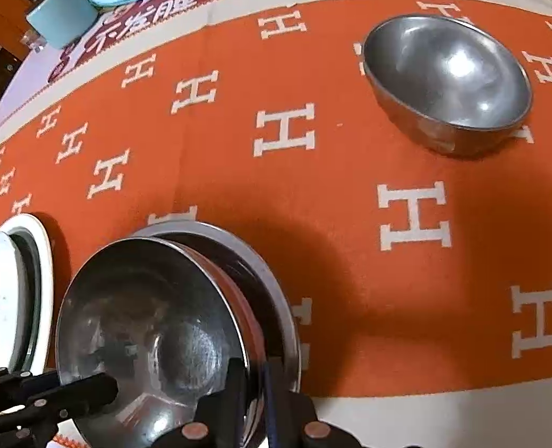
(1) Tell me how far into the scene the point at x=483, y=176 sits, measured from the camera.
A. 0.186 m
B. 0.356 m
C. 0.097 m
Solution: A. 0.186 m
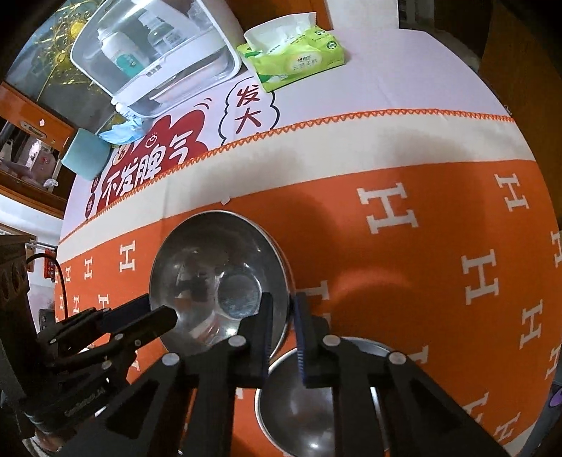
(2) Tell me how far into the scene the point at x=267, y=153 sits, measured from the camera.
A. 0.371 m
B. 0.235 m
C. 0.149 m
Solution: B. 0.235 m
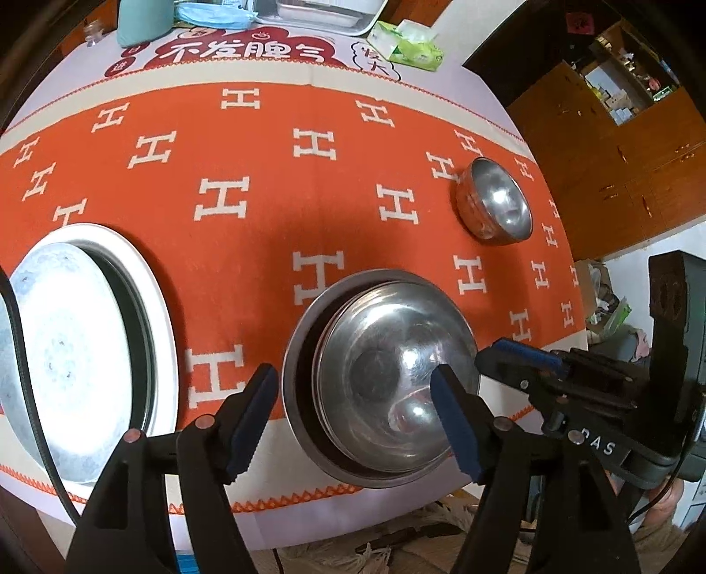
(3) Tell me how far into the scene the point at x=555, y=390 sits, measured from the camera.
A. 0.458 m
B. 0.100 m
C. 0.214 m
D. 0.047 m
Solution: B. 0.100 m
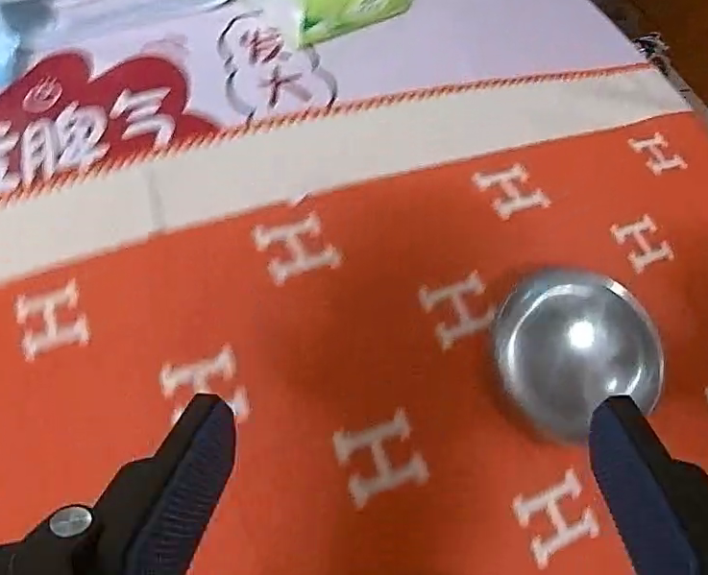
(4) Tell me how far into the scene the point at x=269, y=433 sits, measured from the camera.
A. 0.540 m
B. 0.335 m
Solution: B. 0.335 m
